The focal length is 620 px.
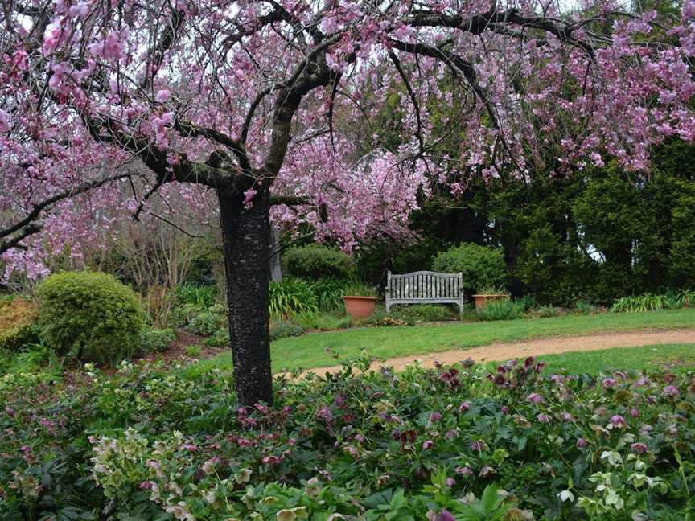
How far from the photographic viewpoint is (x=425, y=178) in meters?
10.8

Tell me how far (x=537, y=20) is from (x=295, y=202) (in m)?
1.84

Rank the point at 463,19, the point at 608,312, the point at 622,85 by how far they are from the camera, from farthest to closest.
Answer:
1. the point at 608,312
2. the point at 622,85
3. the point at 463,19

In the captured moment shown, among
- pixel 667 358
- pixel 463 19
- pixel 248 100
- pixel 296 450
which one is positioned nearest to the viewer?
pixel 296 450

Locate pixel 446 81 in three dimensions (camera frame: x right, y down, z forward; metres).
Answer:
(0.85, -1.54, 5.31)

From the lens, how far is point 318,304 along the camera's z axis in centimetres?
1290

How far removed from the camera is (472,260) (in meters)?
12.4

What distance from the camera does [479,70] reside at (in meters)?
3.75

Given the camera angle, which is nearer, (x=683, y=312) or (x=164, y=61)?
(x=164, y=61)

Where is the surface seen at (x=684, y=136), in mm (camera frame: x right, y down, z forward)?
(2091, -772, 3838)

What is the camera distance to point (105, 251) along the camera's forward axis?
11.2 m

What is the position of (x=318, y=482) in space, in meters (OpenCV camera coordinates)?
(-0.09, 0.67, 1.85)

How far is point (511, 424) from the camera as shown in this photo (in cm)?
251

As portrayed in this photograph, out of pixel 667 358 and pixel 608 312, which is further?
pixel 608 312

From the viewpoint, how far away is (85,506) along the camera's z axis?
8.50 ft

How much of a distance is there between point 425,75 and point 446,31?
328 mm

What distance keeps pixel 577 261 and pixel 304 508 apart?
10814mm

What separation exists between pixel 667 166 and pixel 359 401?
9.65 m

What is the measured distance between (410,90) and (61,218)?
4220 millimetres

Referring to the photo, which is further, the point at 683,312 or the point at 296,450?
the point at 683,312

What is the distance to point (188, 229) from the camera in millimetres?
10805

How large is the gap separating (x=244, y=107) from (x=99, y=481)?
343cm

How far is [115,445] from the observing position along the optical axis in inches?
91.4
